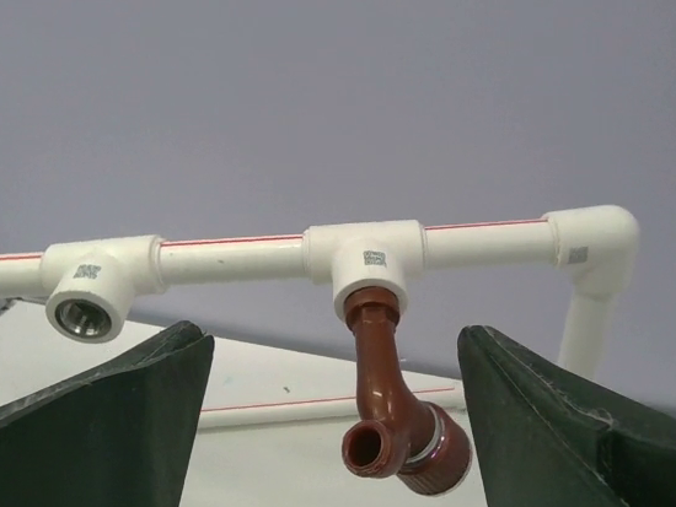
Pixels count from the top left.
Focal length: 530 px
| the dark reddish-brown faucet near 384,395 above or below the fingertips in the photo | Below. |
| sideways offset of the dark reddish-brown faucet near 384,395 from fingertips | Right: 1.9 cm. |
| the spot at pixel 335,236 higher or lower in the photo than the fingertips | Higher. |
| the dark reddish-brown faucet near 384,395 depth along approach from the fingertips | 1.8 cm. |
